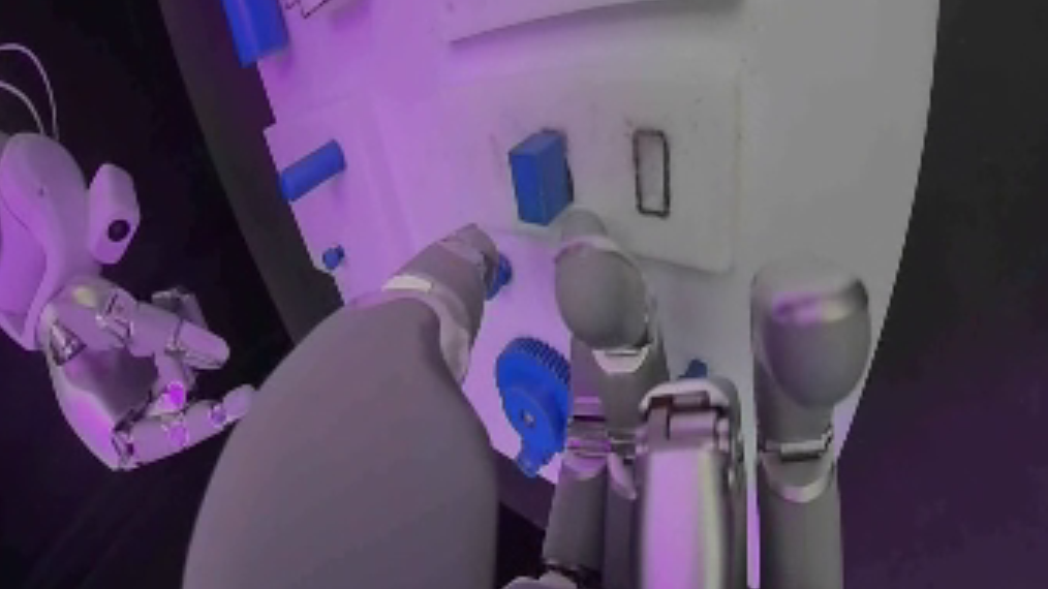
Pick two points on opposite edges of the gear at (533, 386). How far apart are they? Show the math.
Actual size ≈ 7.6 cm
Edge pixels: (533, 339), (533, 475)
Apparent size = 475 - 339 = 136 px
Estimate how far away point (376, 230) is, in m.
0.232
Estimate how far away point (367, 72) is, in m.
0.186
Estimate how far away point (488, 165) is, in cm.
15.9
